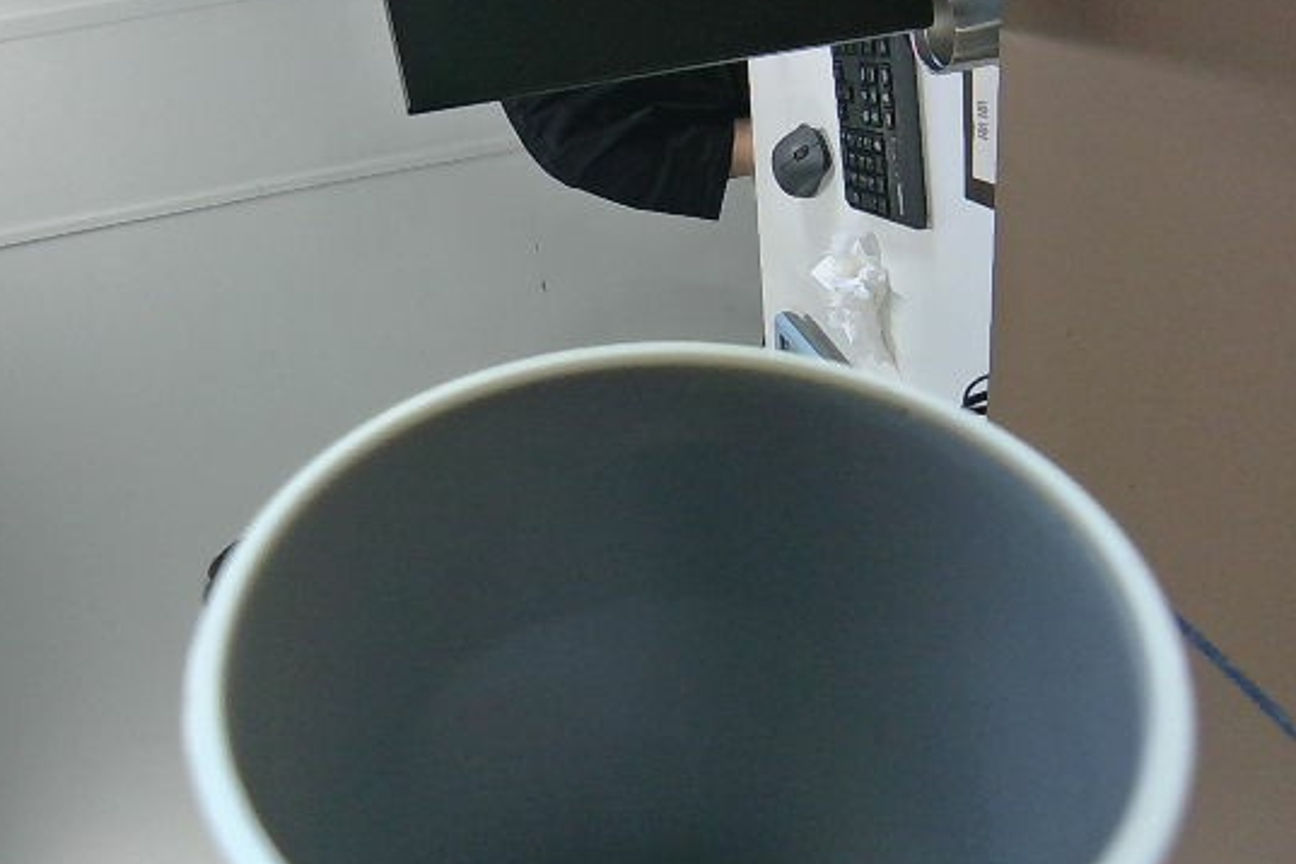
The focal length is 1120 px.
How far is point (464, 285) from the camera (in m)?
2.689
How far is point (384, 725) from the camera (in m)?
0.124
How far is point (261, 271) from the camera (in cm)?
257.5
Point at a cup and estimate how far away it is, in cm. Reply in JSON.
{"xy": [657, 626], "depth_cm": 14.6}
